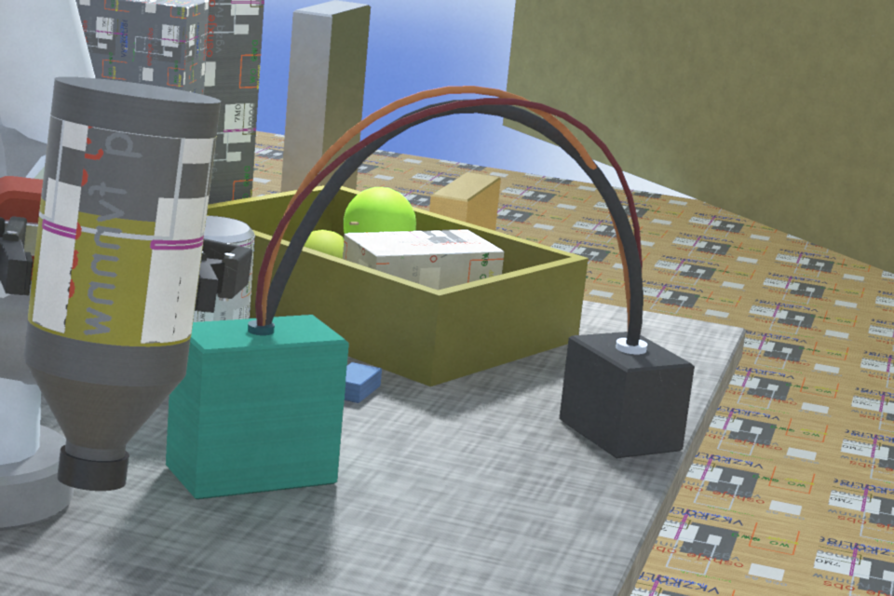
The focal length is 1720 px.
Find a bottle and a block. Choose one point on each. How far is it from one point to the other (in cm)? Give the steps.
Bottle: pixel (116, 263), depth ≈ 70.7 cm
Block: pixel (361, 382), depth ≈ 129.7 cm
Difference in the image plane ≈ 10.6 cm
Depth difference = 129.7 − 70.7 = 59.0 cm
Total distance = √(difference in the image plane² + depth difference²) = √(10.6² + 59.0²) = 59.9 cm
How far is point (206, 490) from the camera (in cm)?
109.8
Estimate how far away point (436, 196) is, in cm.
399.3
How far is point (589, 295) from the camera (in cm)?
465.7
